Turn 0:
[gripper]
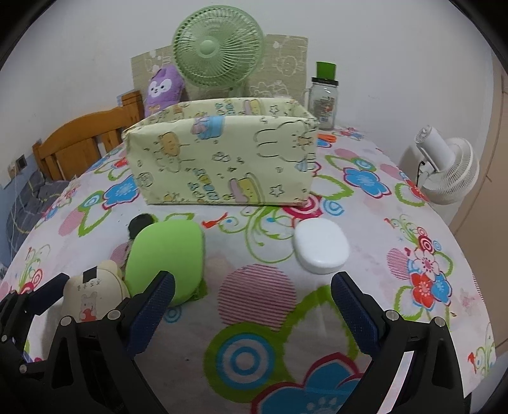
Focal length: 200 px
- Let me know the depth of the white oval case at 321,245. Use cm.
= 15
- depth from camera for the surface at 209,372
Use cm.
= 9
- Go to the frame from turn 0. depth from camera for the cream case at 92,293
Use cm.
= 11
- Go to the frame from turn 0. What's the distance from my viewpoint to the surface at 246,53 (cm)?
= 30
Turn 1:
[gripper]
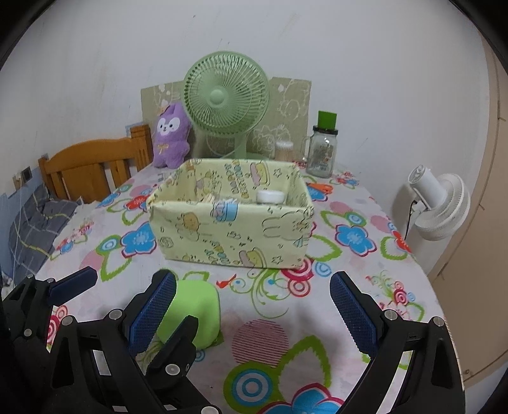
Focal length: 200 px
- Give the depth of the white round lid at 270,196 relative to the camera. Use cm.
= 30
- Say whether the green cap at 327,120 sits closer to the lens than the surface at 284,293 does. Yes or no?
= No.
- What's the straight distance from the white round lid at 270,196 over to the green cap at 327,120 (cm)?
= 31
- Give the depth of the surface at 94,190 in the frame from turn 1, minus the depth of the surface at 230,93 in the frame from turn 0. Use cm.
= 30
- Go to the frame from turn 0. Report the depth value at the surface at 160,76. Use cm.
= 45
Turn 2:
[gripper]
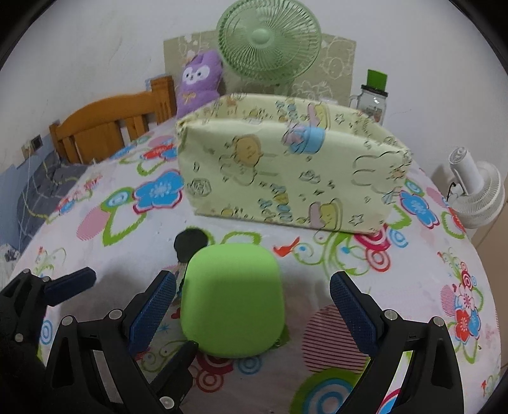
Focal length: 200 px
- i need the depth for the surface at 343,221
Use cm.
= 17
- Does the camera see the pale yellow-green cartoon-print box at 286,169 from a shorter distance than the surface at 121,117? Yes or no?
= Yes.
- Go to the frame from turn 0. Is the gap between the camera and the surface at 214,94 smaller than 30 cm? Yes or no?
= No.
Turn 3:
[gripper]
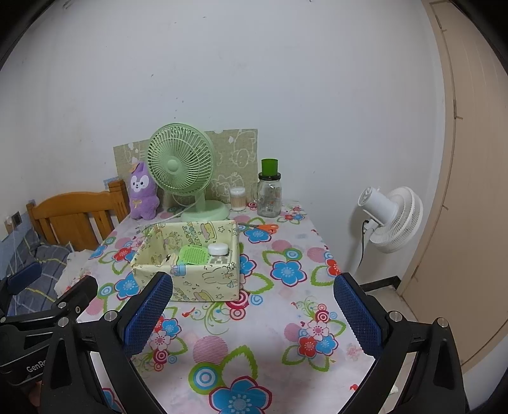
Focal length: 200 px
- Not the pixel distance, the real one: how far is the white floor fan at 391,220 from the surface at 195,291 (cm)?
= 72
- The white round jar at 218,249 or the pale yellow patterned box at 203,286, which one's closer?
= pale yellow patterned box
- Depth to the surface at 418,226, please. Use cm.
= 52
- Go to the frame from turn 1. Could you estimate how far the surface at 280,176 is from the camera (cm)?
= 33
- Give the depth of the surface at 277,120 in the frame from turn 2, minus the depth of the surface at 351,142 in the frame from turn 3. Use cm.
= -44
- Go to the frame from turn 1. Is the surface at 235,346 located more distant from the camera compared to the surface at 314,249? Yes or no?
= No.
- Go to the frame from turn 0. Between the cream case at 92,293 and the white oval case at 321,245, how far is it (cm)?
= 19
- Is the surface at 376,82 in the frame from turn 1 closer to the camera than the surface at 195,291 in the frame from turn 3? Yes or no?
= No.
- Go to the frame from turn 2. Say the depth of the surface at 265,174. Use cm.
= 15
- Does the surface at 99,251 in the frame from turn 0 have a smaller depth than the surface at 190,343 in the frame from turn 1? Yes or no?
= No.
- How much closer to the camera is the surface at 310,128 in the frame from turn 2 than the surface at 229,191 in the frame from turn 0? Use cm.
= 8
